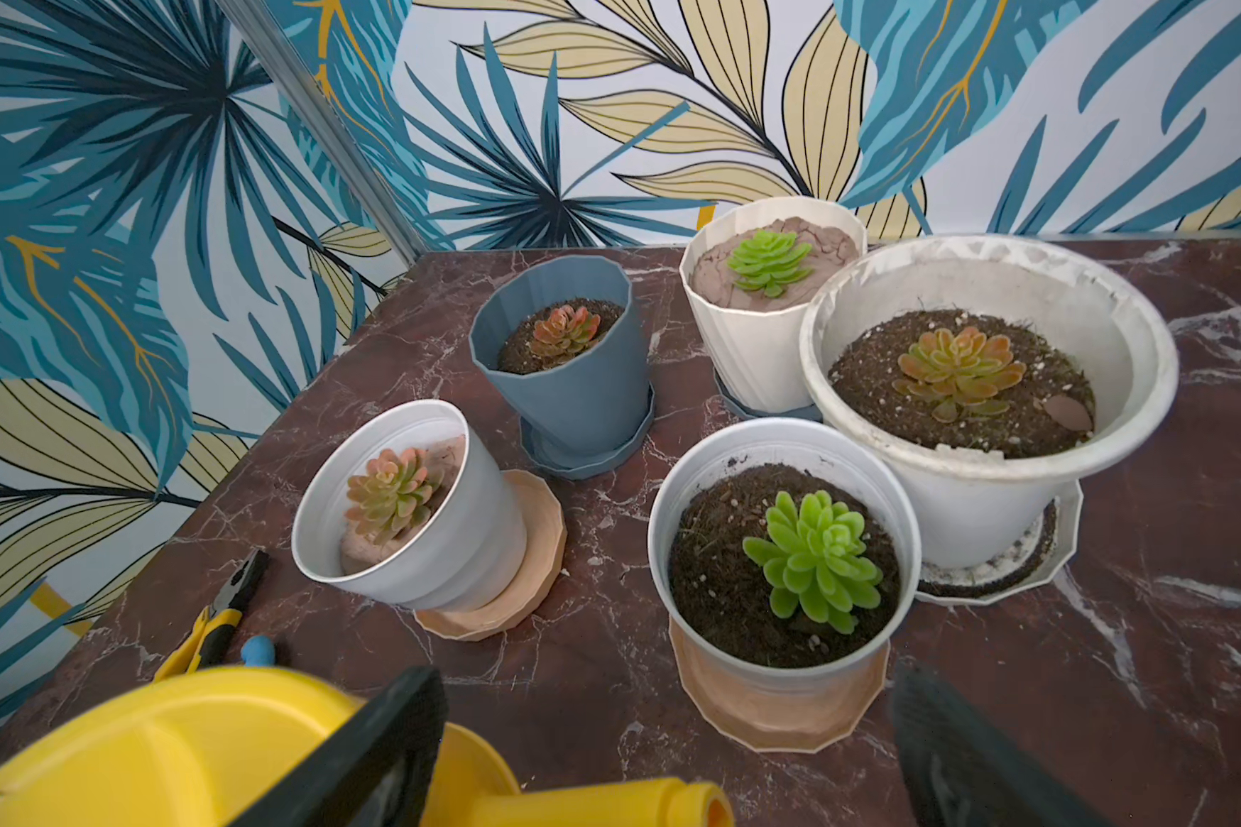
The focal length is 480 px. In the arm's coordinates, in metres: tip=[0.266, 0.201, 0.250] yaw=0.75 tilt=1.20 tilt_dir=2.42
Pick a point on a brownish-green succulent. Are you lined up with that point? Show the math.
Brownish-green succulent: pixel (390, 495)
Spot straight below the gripper: (767, 809)
Offset right in the image: about -0.217 m
Offset up in the image: about 0.147 m
Image right, in the arm's axes = (cos(yaw), sin(yaw)) = (cos(0.75), sin(0.75)) = (0.732, 0.682)
Image up, in the arm's axes = (-sin(yaw), cos(yaw)) = (-0.682, 0.732)
Move = offset right * image right + offset up * image up = -0.217 * (0.732, 0.682) + 0.147 * (-0.682, 0.732) = (-0.259, -0.040) m
Goal = tip + move = (0.266, 0.201) + (-0.259, -0.040) = (0.007, 0.161) m
Distance to move = sqrt((-0.259)^2 + (-0.040)^2) = 0.262 m
Lined up (within 0.02 m)? 0.262 >= 0.02, so no
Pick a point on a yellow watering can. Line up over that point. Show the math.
Yellow watering can: pixel (225, 758)
Spot straight below the gripper: (767, 809)
Offset right in the image: about -0.103 m
Offset up in the image: about -0.009 m (measured parallel to the ground, though from here the point appears above the landing spot)
Image right, in the arm's axes = (cos(yaw), sin(yaw)) = (cos(0.75), sin(0.75)) = (0.732, 0.682)
Image up, in the arm's axes = (-sin(yaw), cos(yaw)) = (-0.682, 0.732)
Move = offset right * image right + offset up * image up = -0.103 * (0.732, 0.682) + (-0.009) * (-0.682, 0.732) = (-0.069, -0.077) m
Goal = tip + move = (0.266, 0.201) + (-0.069, -0.077) = (0.197, 0.124) m
Distance to move = sqrt((-0.069)^2 + (-0.077)^2) = 0.103 m
Lined up before the move (within 0.02 m)? 0.103 >= 0.02, so no
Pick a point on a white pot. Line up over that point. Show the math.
White pot: pixel (977, 495)
Spot straight below the gripper: (767, 809)
Offset right in the image: about 0.121 m
Offset up in the image: about 0.101 m
Image right, in the arm's axes = (cos(yaw), sin(yaw)) = (cos(0.75), sin(0.75)) = (0.732, 0.682)
Image up, in the arm's axes = (-sin(yaw), cos(yaw)) = (-0.682, 0.732)
Move = offset right * image right + offset up * image up = 0.121 * (0.732, 0.682) + 0.101 * (-0.682, 0.732) = (0.020, 0.156) m
Goal = tip + move = (0.266, 0.201) + (0.020, 0.156) = (0.286, 0.357) m
Distance to move = sqrt(0.020^2 + 0.156^2) = 0.157 m
Lined up before the move (within 0.02 m)? 0.157 >= 0.02, so no
